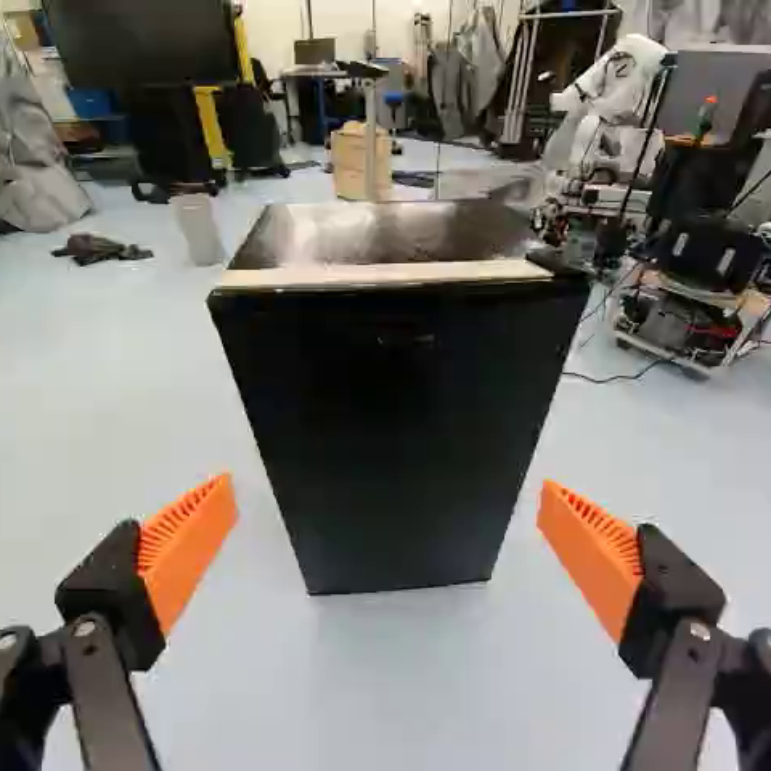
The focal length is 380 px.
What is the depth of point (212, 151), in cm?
446.0
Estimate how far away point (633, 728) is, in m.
0.755
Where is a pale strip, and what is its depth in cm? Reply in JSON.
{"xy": [376, 277], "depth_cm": 48.8}
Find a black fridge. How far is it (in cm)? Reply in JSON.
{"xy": [392, 434], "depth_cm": 60.4}
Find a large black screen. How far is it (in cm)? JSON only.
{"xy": [137, 40], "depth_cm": 292.6}
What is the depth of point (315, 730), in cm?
76.2
